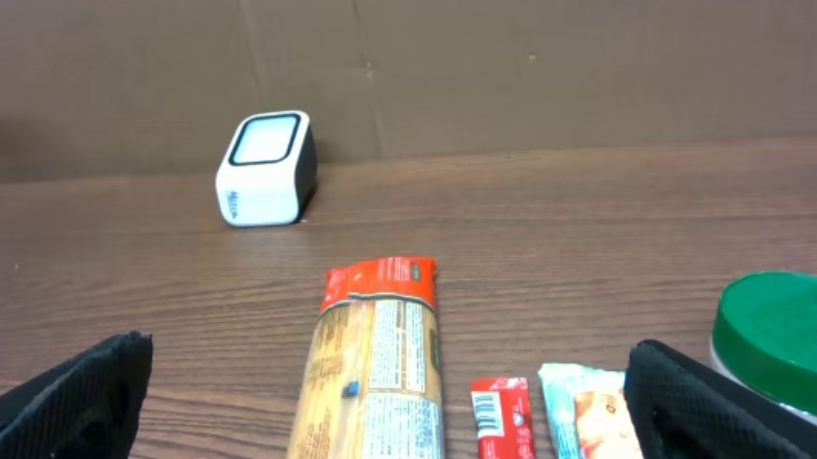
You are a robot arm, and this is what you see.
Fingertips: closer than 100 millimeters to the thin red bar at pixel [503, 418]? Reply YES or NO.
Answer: NO
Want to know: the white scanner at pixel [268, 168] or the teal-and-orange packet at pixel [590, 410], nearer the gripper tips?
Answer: the teal-and-orange packet
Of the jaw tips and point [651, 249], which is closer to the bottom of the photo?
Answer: the jaw tips
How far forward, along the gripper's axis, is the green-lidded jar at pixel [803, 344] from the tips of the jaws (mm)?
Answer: 88 millimeters
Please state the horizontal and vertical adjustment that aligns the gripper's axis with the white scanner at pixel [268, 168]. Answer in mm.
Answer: left 128 millimeters and down 134 millimeters
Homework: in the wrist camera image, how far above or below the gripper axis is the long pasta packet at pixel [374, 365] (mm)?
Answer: down 150 millimeters
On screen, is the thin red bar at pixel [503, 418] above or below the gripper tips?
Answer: below
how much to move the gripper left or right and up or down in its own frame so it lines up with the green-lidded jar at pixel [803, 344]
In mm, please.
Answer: right 172 millimeters and down 77 millimeters
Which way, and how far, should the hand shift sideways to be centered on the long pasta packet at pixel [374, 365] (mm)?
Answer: left 10 millimeters
